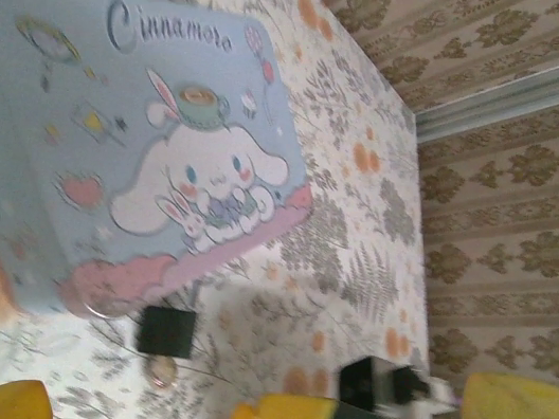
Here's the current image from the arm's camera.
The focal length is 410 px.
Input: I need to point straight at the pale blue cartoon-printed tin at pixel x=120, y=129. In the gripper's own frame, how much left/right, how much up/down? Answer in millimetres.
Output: The in-plane displacement from the gripper axis to the pale blue cartoon-printed tin at pixel x=120, y=129 amounts to 54 millimetres left and 42 millimetres up.
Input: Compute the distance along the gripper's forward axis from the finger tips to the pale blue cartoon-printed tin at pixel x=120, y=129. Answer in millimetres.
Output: About 101 millimetres along the axis.
